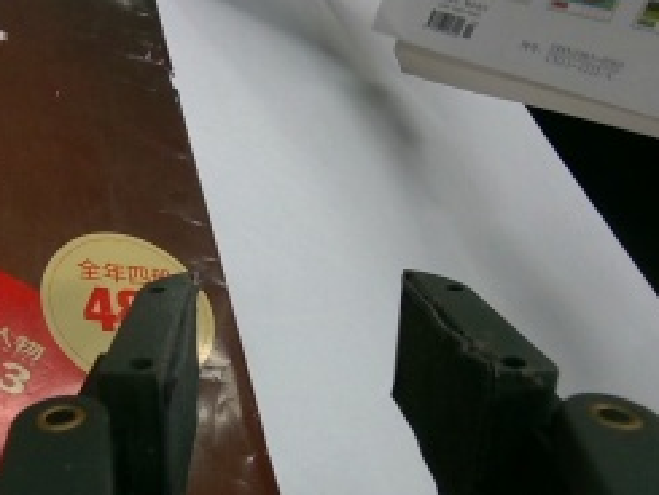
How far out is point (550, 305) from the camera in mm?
351

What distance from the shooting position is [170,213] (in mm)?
164

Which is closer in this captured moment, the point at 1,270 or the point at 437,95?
the point at 1,270

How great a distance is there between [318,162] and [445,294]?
0.533 feet

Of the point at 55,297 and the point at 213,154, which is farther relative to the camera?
the point at 213,154

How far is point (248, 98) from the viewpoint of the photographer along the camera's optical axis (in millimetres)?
243

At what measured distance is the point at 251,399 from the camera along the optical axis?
0.144 meters

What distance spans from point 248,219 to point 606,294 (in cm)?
33.5

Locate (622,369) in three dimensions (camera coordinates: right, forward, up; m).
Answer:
(0.175, 0.374, -0.074)

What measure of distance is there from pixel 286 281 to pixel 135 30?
4.15 inches

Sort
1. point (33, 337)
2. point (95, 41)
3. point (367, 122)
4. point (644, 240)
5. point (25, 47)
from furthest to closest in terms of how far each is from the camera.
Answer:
point (644, 240) → point (367, 122) → point (95, 41) → point (25, 47) → point (33, 337)

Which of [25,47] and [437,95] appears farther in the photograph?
[437,95]

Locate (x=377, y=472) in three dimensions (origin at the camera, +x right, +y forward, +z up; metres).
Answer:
(0.014, 0.170, -0.065)

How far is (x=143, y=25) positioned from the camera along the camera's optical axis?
21.0cm

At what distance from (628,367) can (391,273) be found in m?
0.221

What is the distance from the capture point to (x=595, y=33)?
28.9 centimetres

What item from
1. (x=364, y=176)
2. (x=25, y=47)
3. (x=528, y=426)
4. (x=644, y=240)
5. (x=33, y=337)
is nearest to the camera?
(x=528, y=426)

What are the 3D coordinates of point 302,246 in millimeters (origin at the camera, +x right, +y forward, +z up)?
(-10, 209, 0)

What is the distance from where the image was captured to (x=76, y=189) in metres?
0.146

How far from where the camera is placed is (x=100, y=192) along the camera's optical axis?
15.1 cm

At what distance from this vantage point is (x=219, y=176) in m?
0.198

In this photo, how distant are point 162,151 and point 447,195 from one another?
0.197 metres

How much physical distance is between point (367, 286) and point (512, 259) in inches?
6.06
